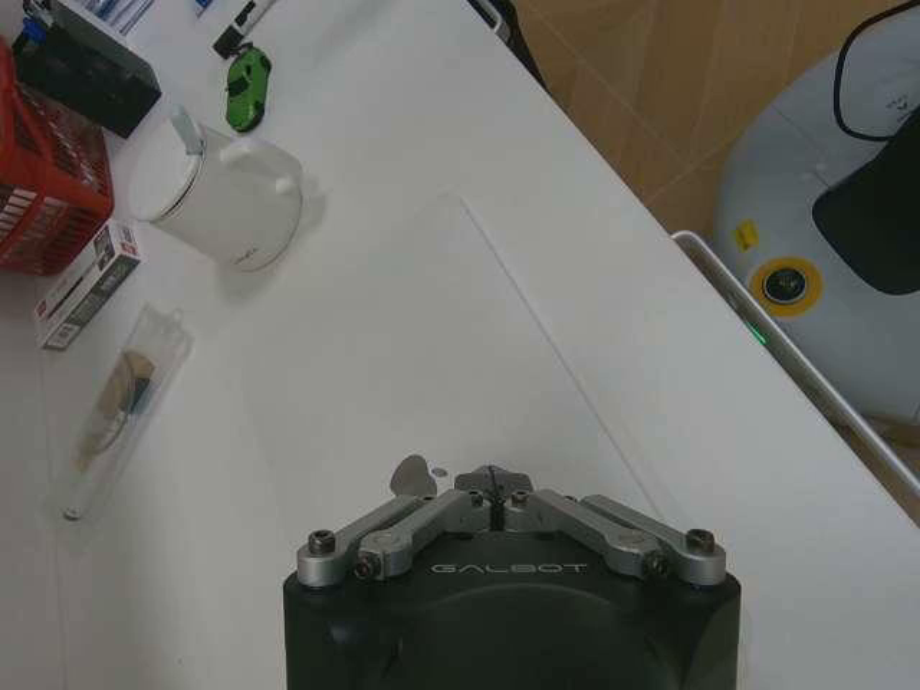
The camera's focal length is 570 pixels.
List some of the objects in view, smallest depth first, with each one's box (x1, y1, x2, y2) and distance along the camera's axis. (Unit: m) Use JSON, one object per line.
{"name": "white mug", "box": [129, 108, 303, 272], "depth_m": 0.411}
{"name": "clear plastic case", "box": [50, 305, 191, 523], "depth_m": 0.509}
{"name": "green toy car", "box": [226, 45, 272, 132], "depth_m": 0.513}
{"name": "red plastic basket", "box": [0, 39, 114, 275], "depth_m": 0.565}
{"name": "small white box", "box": [33, 220, 141, 351], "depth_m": 0.565}
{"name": "black box", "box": [14, 1, 161, 138], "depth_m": 0.573}

